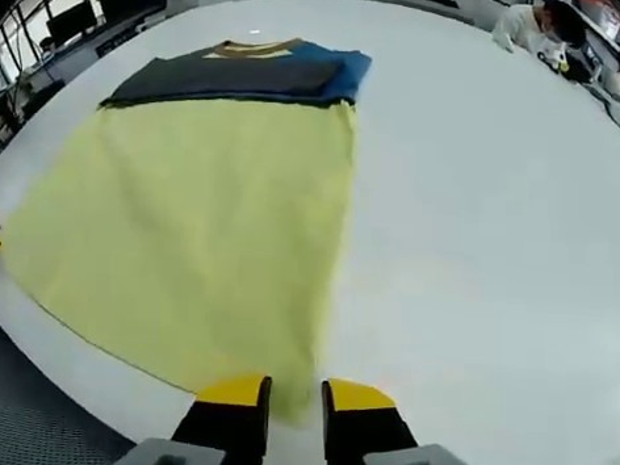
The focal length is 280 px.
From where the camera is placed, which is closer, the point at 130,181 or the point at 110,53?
the point at 130,181

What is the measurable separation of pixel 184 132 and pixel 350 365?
0.228 m

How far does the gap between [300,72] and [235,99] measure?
8.0 centimetres

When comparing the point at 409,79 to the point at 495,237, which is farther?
the point at 409,79

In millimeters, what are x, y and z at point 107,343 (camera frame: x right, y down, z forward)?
(-116, 62, 118)

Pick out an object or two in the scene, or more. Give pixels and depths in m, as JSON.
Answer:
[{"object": "collar", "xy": [255, 49], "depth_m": 0.333}]

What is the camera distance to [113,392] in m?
0.103

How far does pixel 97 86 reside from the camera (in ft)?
1.162

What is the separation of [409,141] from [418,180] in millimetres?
46

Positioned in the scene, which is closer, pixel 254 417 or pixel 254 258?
pixel 254 417

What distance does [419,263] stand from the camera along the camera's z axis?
0.488ft

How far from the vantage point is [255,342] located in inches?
4.87

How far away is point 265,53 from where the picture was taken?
0.323 m

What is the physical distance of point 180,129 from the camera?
22.3cm

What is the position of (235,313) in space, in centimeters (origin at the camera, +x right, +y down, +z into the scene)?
(-3.7, 4.1, 13.2)

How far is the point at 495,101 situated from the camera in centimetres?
28.1

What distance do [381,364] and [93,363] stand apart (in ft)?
0.525

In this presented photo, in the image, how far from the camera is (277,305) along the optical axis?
0.441 feet
